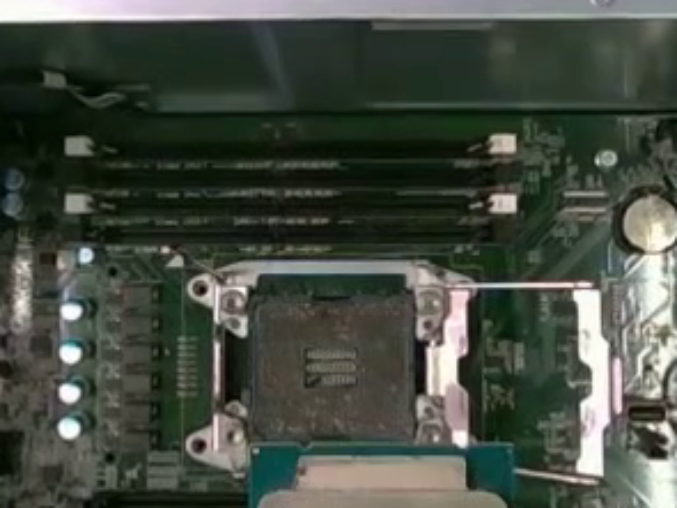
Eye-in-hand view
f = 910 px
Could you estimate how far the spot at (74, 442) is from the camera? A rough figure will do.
roughly 327 mm
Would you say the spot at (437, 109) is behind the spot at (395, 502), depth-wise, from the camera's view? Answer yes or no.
yes
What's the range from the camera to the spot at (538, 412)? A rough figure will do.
roughly 326 mm
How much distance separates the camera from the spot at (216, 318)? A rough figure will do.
roughly 324 mm
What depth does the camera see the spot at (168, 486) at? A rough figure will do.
roughly 327 mm
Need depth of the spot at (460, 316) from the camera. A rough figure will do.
roughly 326 mm
